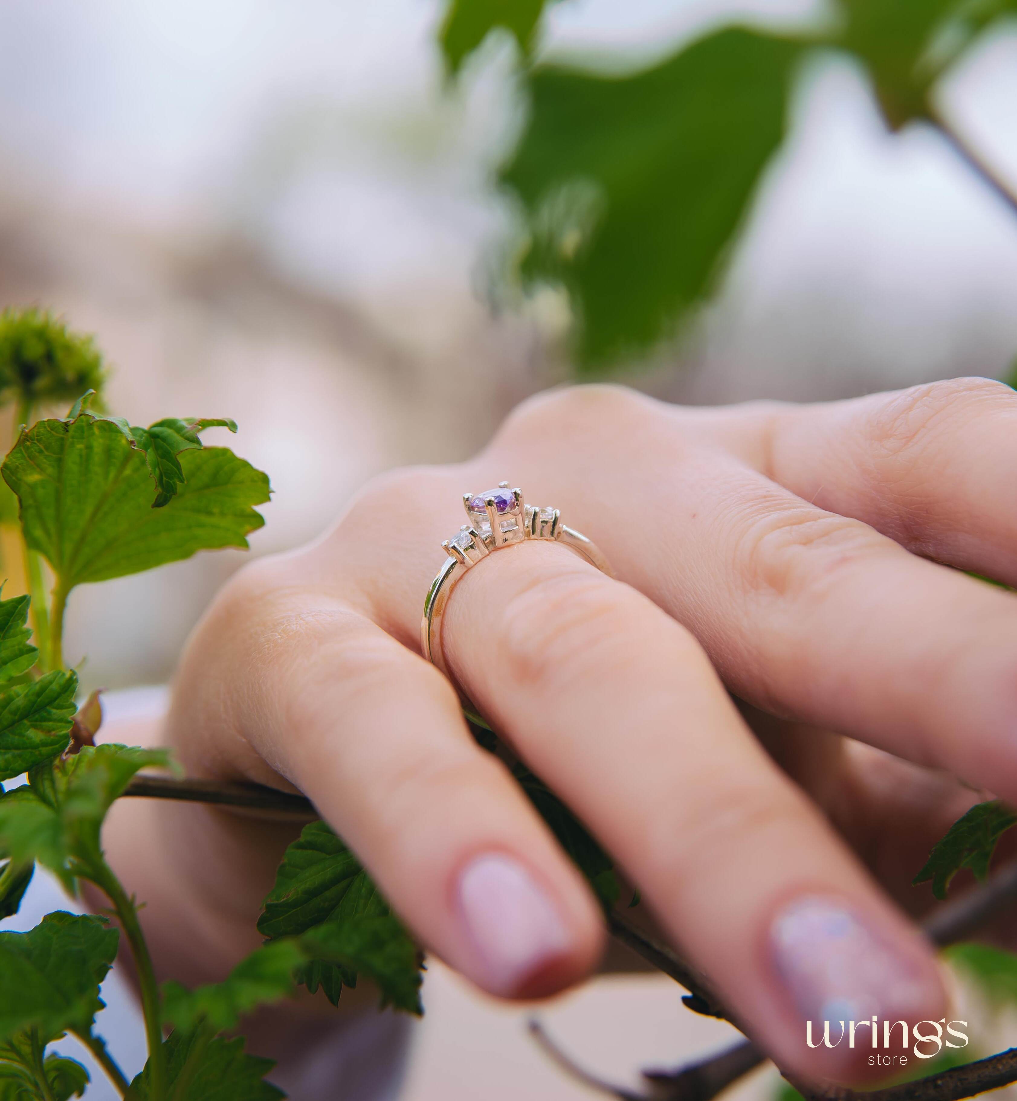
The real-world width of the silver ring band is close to 1.6 cm.
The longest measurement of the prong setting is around 1.1 cm.
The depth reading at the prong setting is 10.1 cm.
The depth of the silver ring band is 10.1 cm.
